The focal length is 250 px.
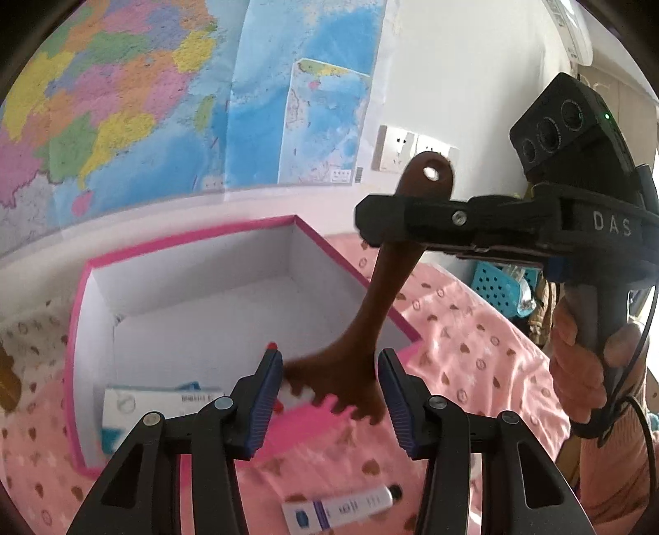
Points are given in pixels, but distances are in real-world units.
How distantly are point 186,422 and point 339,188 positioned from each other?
393 millimetres

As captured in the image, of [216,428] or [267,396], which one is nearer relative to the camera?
[216,428]

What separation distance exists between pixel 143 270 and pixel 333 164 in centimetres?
31.0

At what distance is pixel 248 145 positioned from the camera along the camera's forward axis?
0.273 metres

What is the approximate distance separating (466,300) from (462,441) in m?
0.446

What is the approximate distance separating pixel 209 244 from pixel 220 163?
0.105m

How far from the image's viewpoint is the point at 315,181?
0.360m

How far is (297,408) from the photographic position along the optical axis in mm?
141

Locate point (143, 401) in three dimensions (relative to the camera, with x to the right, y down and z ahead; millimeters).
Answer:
(-164, 98, 161)

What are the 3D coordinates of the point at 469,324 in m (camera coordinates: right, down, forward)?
(0.238, 0.060, 0.388)

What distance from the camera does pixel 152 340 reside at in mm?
259

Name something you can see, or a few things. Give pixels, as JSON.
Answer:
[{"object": "brown wooden comb", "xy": [371, 313]}]

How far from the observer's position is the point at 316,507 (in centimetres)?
15.6

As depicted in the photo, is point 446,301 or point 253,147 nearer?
point 253,147

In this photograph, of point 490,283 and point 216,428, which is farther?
point 490,283

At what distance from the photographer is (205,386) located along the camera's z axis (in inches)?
9.37

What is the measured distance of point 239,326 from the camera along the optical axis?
12.21 inches

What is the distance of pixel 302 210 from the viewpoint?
1.251ft
